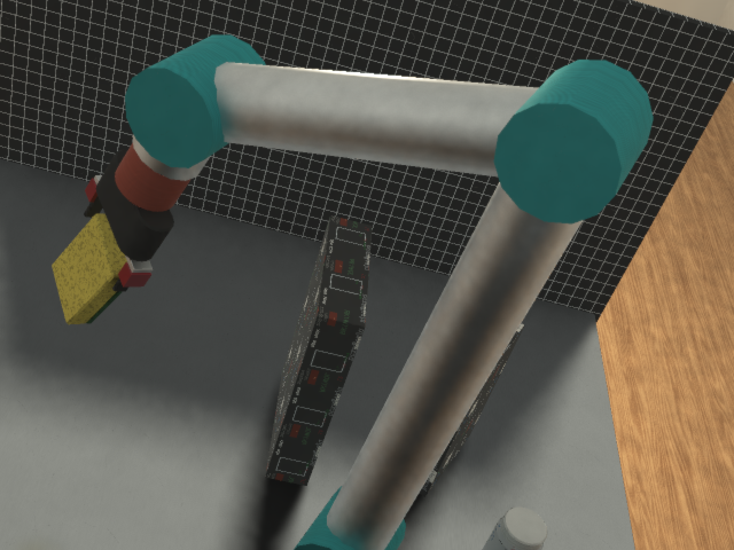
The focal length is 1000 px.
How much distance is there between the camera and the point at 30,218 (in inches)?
61.74

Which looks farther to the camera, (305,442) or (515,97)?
(305,442)

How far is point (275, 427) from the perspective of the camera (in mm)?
1324

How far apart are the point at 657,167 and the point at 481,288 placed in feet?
2.912

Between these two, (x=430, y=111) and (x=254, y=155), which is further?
(x=254, y=155)

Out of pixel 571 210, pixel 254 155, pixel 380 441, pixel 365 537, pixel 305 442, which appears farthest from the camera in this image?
pixel 254 155

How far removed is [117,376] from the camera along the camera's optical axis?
136.8cm

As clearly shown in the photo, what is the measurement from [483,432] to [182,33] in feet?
2.447

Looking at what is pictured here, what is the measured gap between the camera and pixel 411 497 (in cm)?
98.1

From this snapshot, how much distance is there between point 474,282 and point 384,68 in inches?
30.70

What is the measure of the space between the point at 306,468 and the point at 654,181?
0.741m

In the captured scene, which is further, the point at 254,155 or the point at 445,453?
the point at 254,155

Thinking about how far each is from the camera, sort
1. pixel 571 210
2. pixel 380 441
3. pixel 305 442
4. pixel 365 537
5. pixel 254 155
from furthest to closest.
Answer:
pixel 254 155, pixel 305 442, pixel 365 537, pixel 380 441, pixel 571 210

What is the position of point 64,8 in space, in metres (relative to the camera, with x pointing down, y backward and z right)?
(-0.397, -1.489, -0.450)

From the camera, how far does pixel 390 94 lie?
2.556 feet

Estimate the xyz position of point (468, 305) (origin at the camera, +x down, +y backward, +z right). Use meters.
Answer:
(0.025, -0.816, 0.083)

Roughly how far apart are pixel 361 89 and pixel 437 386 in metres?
0.265

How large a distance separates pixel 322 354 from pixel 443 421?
0.967ft

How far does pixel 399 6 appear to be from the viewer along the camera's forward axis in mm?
1451

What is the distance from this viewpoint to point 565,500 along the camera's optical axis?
1.416m

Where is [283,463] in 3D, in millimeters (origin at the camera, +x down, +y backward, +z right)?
(242, -1284, -107)

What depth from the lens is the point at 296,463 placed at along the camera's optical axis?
1.283 metres

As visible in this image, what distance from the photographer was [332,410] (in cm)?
122.0
